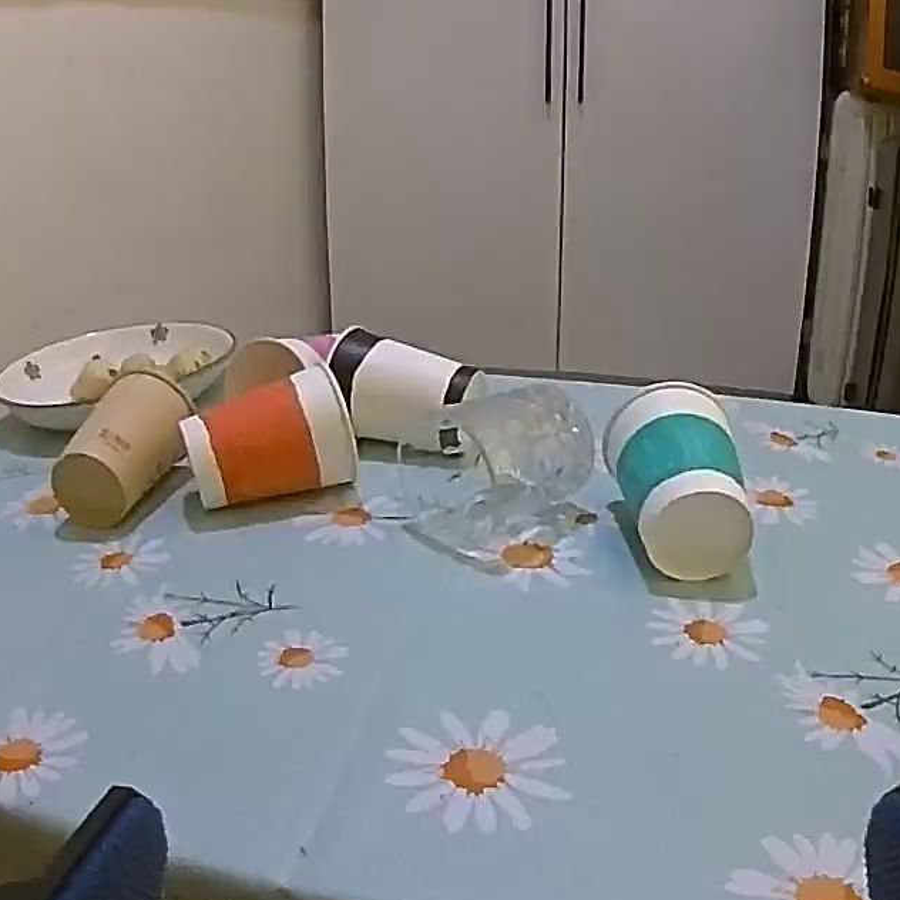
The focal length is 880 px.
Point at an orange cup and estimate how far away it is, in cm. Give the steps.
Location: (286, 437)
Endpoints: (189, 465), (349, 418)
Span in pixels = √((349 - 189)² + (465 - 418)²) = 167 px
Real span ≈ 9.2 cm
Distance from the camera = focal length × real span / span in pixels = 880 × 9.2 / 167 = 48.5 cm
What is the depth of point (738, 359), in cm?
173.7
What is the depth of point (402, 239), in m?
1.747
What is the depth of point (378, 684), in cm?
35.4
